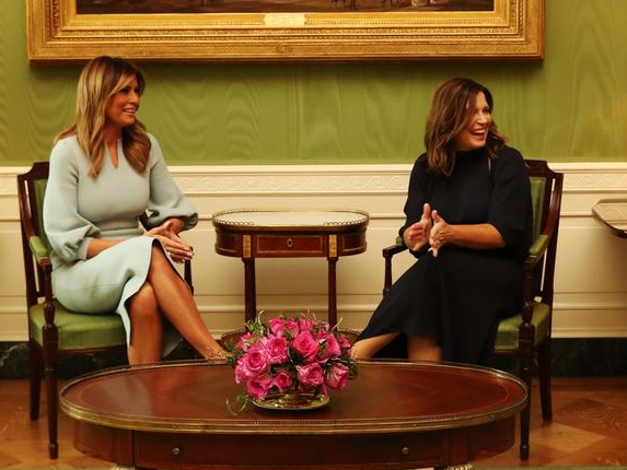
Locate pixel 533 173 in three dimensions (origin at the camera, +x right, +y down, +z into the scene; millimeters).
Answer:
(958, -269, 4924)

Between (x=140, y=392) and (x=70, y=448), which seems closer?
(x=140, y=392)

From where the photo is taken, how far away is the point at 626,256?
5.59m

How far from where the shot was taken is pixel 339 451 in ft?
9.62

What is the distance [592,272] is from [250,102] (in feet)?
6.21

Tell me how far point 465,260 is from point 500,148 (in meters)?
0.51

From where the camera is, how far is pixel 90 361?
18.4ft

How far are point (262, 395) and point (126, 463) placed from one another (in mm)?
403

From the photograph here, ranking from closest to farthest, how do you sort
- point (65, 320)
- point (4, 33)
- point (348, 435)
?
point (348, 435), point (65, 320), point (4, 33)

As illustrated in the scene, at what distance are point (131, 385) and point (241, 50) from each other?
244cm

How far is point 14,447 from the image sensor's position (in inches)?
177

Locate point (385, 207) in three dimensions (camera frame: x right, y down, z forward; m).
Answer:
(0.35, -0.14, 5.55)

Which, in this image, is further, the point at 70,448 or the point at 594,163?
the point at 594,163

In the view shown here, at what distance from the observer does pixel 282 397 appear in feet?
10.3

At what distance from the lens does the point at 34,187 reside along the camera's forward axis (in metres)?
4.88

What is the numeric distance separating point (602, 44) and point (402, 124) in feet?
3.42

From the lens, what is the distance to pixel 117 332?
14.6ft

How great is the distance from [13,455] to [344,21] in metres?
2.52

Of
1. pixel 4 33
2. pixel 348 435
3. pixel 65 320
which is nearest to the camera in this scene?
pixel 348 435

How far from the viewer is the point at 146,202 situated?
4802 millimetres

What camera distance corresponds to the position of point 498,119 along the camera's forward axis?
5.53m

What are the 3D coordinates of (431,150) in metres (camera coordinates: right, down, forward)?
(0.47, -0.34, 4.54)
